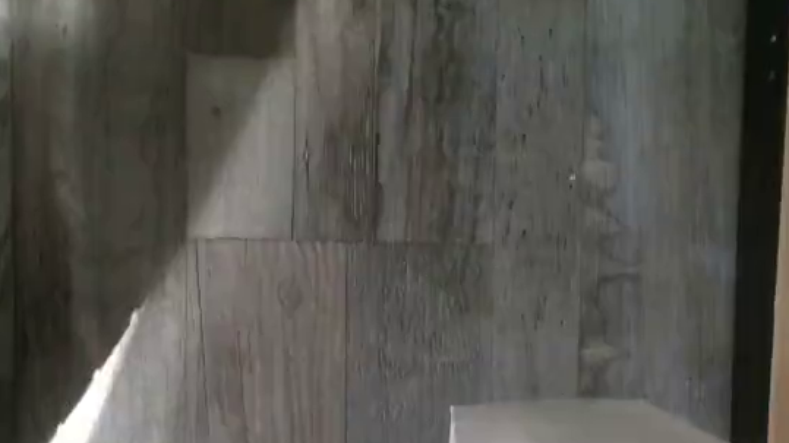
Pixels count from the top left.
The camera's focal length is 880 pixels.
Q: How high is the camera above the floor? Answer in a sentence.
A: The camera is 53.5 cm above the floor.
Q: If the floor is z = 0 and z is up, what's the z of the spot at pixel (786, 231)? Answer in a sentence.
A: Relative to the floor, the height of the spot at pixel (786, 231) is 6.6 cm.
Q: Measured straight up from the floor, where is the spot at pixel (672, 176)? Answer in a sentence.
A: The spot at pixel (672, 176) is 0.0 cm above the floor.
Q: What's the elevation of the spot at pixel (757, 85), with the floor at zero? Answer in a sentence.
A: Relative to the floor, the height of the spot at pixel (757, 85) is 1.7 cm.
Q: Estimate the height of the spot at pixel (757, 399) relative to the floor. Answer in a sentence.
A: The spot at pixel (757, 399) is 2.8 cm above the floor.
